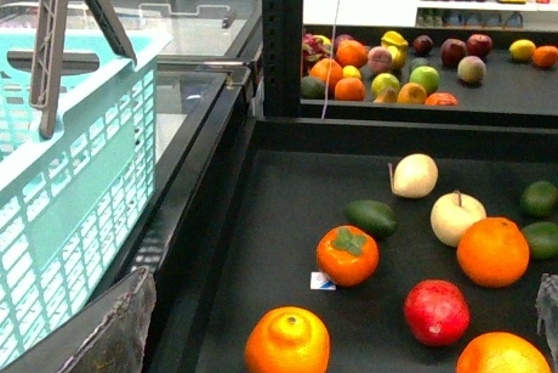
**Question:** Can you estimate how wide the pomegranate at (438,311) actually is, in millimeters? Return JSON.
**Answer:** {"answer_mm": 75}

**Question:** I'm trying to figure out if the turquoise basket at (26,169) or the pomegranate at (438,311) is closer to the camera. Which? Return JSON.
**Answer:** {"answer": "turquoise basket"}

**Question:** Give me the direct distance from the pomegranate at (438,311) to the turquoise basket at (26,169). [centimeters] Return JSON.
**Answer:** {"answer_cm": 44.8}

